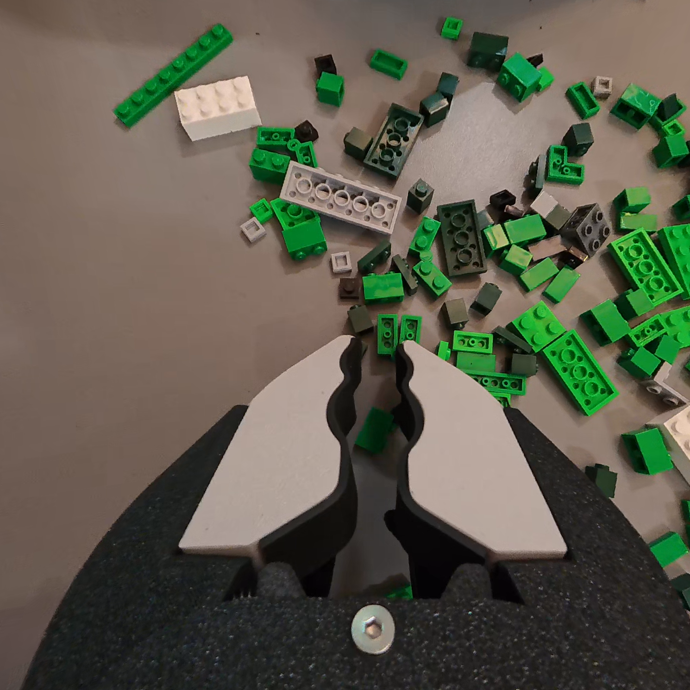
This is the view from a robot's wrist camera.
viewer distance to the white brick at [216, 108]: 173 millimeters
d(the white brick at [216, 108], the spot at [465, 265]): 125 millimeters
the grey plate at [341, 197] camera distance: 164 millimeters
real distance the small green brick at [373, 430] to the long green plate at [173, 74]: 182 millimeters
